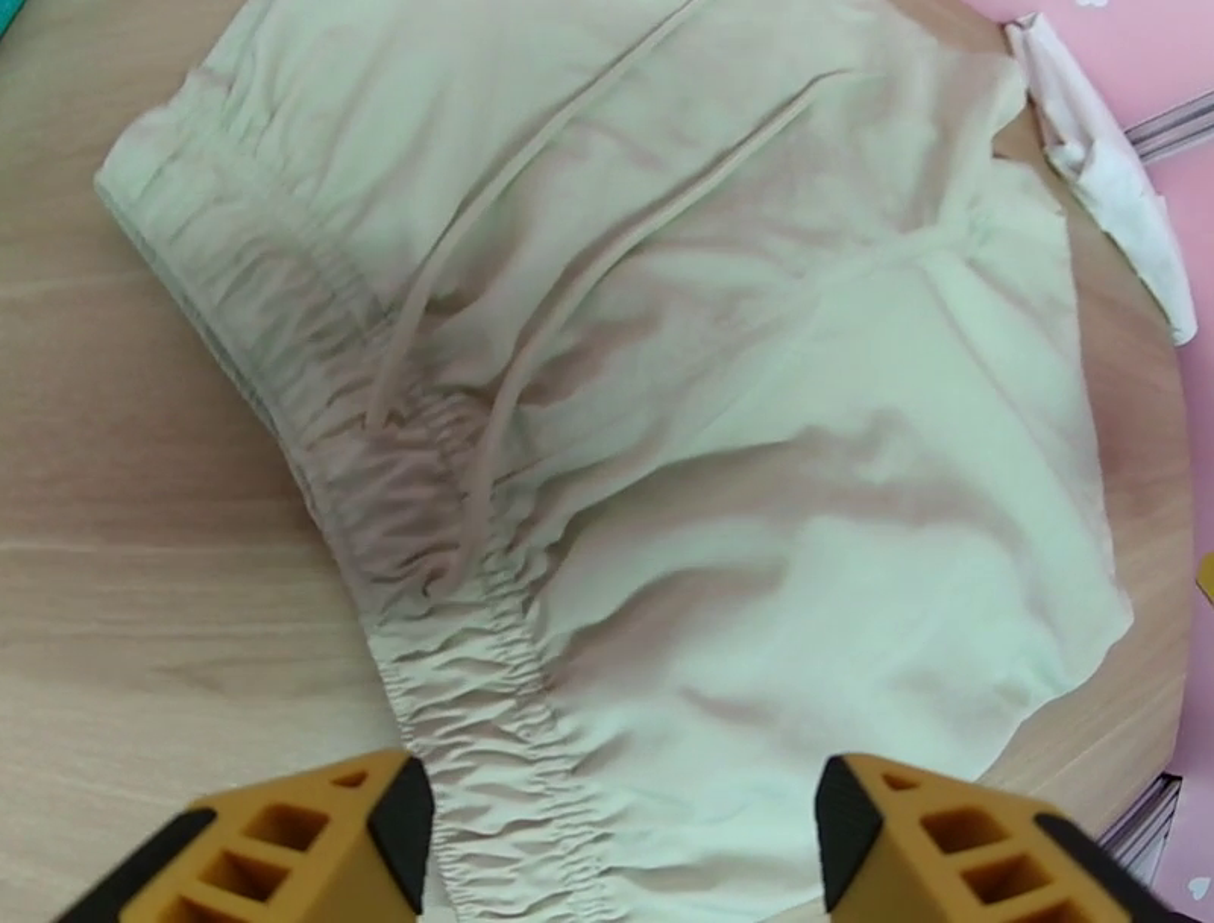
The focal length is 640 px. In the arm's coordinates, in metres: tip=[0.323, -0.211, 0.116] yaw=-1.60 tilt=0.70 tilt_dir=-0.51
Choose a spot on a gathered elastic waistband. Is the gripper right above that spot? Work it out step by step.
Gathered elastic waistband: pixel (457, 685)
Where the gripper would land: (515, 688)
Error right in the picture ≈ -0.015 m
Error up in the picture ≈ 0.001 m
Picture right, in the arm's axes = (cos(yaw), sin(yaw)) = (cos(-1.60), sin(-1.60)) = (-0.029, -1.000)
Picture up, in the arm's axes = (-sin(yaw), cos(yaw)) = (1.000, -0.029)
Move = error right · picture right + error up · picture up = -0.015 · (-0.029, -1.000) + 0.001 · (1.000, -0.029) = (0.001, 0.015) m
Target = tip + move = (0.323, -0.211) + (0.001, 0.015) = (0.324, -0.196) m
Distance to move = √(0.001² + 0.015²) = 0.015 m
Lined up (within 0.02 m)? 0.015 < 0.02, so yes
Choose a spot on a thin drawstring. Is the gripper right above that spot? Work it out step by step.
Thin drawstring: pixel (560, 304)
Where the gripper would land: (515, 688)
Error right in the picture ≈ 0.017 m
Error up in the picture ≈ 0.118 m
Picture right, in the arm's axes = (cos(yaw), sin(yaw)) = (cos(-1.60), sin(-1.60)) = (-0.029, -1.000)
Picture up, in the arm's axes = (-sin(yaw), cos(yaw)) = (1.000, -0.029)
Move = error right · picture right + error up · picture up = 0.017 · (-0.029, -1.000) + 0.118 · (1.000, -0.029) = (0.118, -0.020) m
Target = tip + move = (0.323, -0.211) + (0.118, -0.020) = (0.441, -0.231) m
Distance to move = √(0.118² + (-0.020)²) = 0.120 m
Lined up (within 0.02 m)? 0.120 ≥ 0.02, so no
